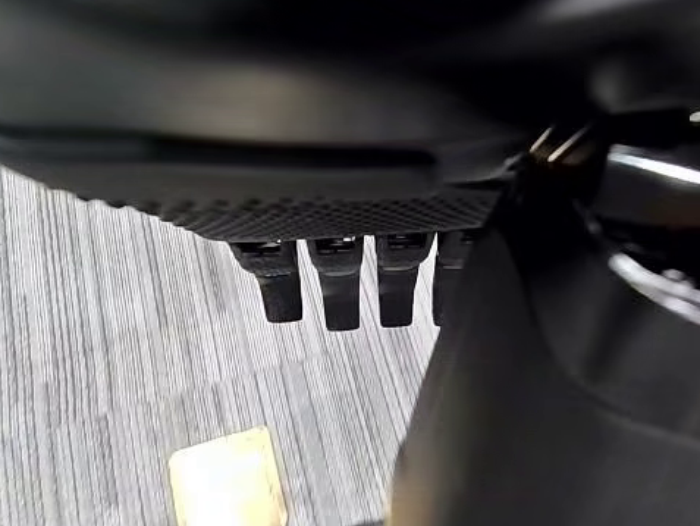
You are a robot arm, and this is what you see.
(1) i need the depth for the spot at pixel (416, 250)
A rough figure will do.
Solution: 124 mm
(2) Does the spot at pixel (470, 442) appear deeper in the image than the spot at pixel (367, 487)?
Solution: no
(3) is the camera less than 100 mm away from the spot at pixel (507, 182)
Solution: yes
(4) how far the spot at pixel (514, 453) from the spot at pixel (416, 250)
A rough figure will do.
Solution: 71 mm
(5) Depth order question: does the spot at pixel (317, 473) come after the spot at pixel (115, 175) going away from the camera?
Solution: yes
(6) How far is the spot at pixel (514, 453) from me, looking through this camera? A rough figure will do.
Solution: 59 mm
